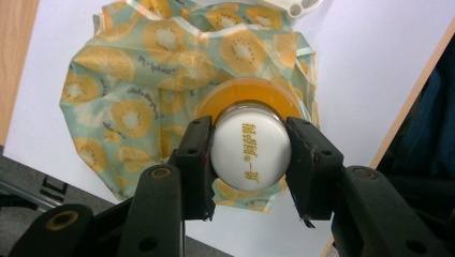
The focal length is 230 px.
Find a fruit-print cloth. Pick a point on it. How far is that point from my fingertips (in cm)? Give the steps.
Where the fingertips would meet: at (247, 144), depth ≈ 11.4 cm
Fruit-print cloth: at (170, 47), depth ≈ 23.1 cm
Ahead = object depth - fingertip depth = 23.1 - 11.4 = 11.7 cm
Right of the fingertips ≈ -6.7 cm
Down from the fingertips ≈ -8.8 cm
Straight-line distance = sqrt(ahead^2 + right^2 + down^2) = sqrt(11.7^2 + (-6.7)^2 + (-8.8)^2) = 16.1 cm
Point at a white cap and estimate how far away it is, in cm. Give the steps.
Location: (250, 153)
Edges: (250, 104), (250, 190)
Size in pixels = 190 - 104 = 86 px
Physical size ≈ 3.4 cm
Distance = focal length * physical size / size in pixels = 230 * 3.4 / 86 = 9.1 cm
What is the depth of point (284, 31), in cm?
24.7
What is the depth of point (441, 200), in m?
0.388
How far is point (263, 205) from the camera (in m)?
0.274
